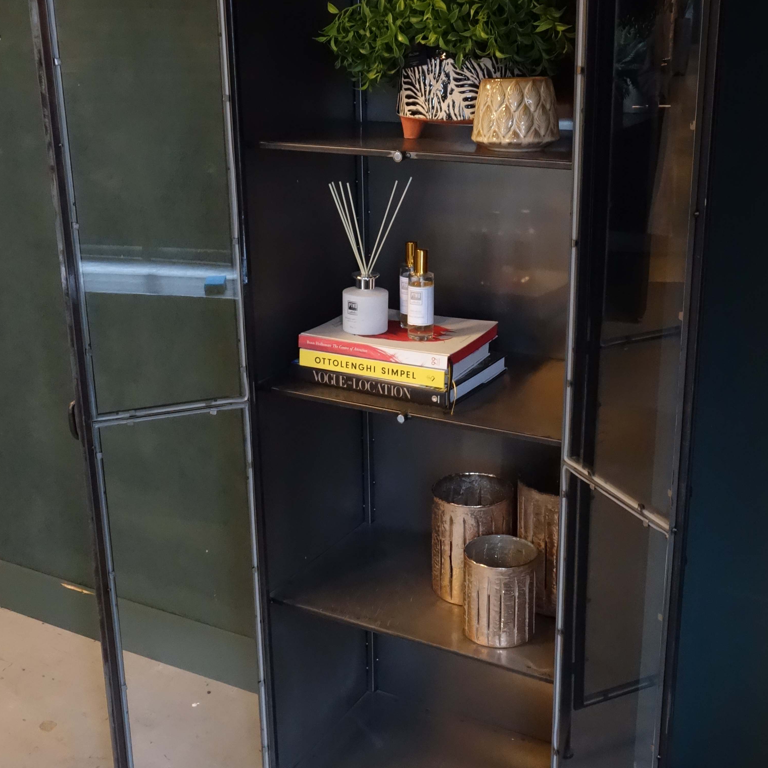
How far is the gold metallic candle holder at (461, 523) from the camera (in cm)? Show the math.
Edges: (460, 473), (460, 605)
Actual size: about 24.0 cm
Size in pixels = 605 - 473 = 132 px
Focal length: about 1090 px
Distance = focal length * actual size / size in pixels = 1090 * 24.0 / 132 = 198.2 cm
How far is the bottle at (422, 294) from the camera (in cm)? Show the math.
Edges: (422, 249), (419, 340)
Actual size: about 15.0 cm
Size in pixels = sqrt((422 - 419)^2 + (340 - 249)^2) = 91 px
Distance = focal length * actual size / size in pixels = 1090 * 15.0 / 91 = 179.7 cm
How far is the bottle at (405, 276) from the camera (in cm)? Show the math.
Edges: (413, 240), (401, 323)
Actual size: about 14.2 cm
Size in pixels = sqrt((413 - 401)^2 + (323 - 240)^2) = 84 px
Distance = focal length * actual size / size in pixels = 1090 * 14.2 / 84 = 184.3 cm
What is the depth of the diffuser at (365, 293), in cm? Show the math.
Edges: (346, 183), (354, 334)
Actual size: about 25.1 cm
Size in pixels = sqrt((354 - 346)^2 + (334 - 183)^2) = 151 px
Distance = focal length * actual size / size in pixels = 1090 * 25.1 / 151 = 181.2 cm
